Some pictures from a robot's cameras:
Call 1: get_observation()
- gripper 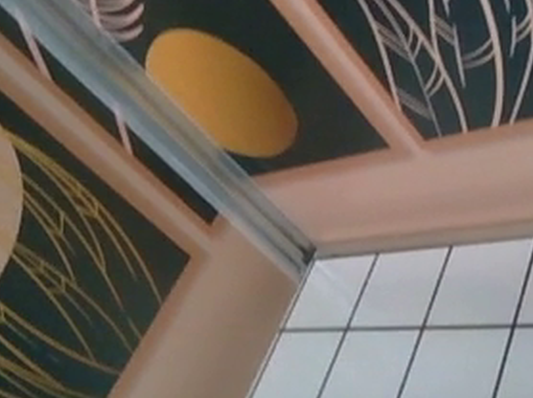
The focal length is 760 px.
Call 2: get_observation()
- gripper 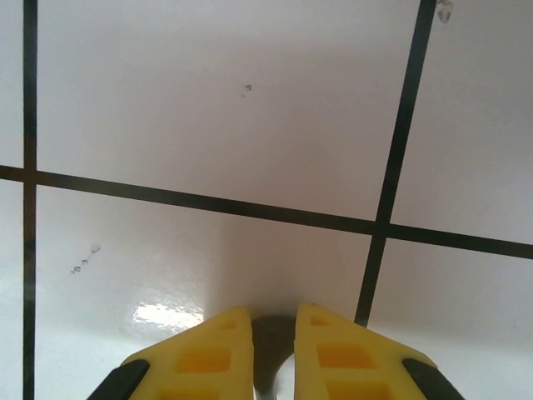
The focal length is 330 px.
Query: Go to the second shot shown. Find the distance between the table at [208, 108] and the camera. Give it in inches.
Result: 3.4 inches.
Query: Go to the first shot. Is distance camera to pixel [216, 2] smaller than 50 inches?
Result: yes
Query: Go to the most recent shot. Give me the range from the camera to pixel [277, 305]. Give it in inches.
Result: Roughly 3.8 inches from the viewpoint.
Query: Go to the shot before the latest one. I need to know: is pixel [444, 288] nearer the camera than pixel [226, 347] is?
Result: yes
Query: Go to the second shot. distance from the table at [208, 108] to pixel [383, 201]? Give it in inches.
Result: I'd say 2.1 inches.
